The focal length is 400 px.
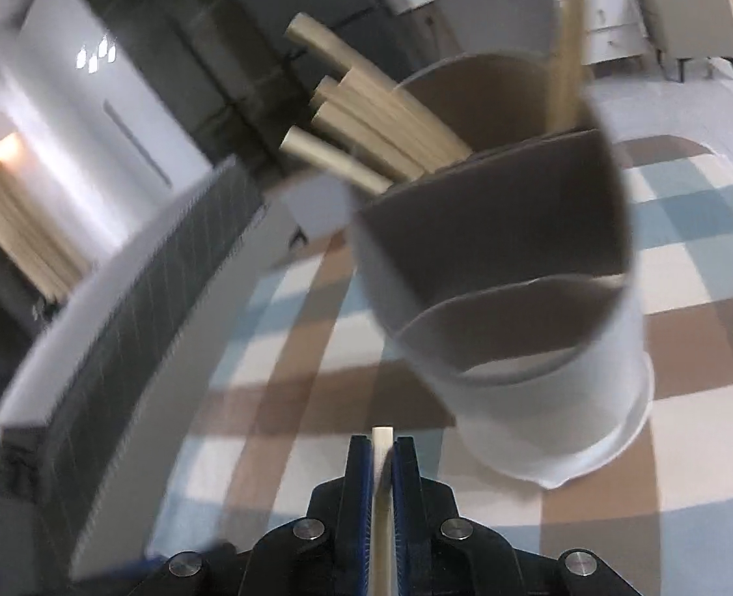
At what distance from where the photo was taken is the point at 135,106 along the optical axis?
6.368 feet

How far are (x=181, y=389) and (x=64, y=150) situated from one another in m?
2.299

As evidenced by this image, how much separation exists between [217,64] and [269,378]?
6.434 ft

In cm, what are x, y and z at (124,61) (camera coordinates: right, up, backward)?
(-138.8, 141.0, -171.6)

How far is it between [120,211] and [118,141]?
1.582 feet

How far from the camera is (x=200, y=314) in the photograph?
89.6 centimetres

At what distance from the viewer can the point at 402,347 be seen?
142 millimetres

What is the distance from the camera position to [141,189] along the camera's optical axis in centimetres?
242.0

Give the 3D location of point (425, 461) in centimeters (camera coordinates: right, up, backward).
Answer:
(3.5, -9.7, -22.5)

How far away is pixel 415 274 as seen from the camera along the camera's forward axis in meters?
0.173

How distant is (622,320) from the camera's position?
0.109 m

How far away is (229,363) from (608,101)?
1.531m

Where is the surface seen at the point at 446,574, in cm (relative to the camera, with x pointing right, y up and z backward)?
(1.6, -5.4, -6.5)

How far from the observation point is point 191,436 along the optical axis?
376 mm

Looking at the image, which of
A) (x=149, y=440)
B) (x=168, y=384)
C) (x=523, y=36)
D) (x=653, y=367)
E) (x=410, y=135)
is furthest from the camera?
(x=523, y=36)

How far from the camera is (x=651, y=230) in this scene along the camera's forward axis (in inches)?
9.98

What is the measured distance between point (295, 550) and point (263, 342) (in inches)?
14.61

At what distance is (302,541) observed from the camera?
0.070 m

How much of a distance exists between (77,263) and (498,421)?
4.606 m

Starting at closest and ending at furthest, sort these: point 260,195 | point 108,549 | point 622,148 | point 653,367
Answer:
point 653,367, point 622,148, point 108,549, point 260,195

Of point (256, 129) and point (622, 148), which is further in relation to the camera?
point (256, 129)

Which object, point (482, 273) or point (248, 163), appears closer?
point (482, 273)

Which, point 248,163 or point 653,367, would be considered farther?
point 248,163
